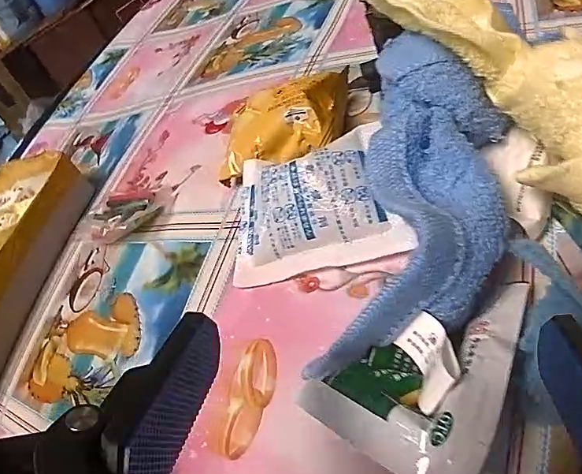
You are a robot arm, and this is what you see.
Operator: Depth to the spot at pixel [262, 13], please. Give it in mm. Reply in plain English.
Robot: The spot at pixel [262, 13] lies at roughly 455 mm from the camera.
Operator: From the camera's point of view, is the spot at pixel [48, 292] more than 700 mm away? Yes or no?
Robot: No
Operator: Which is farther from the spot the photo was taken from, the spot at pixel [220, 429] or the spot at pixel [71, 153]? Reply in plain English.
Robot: Checking the spot at pixel [220, 429] against the spot at pixel [71, 153], the farther from the camera turns out to be the spot at pixel [71, 153].
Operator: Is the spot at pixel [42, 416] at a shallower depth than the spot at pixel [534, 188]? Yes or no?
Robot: No
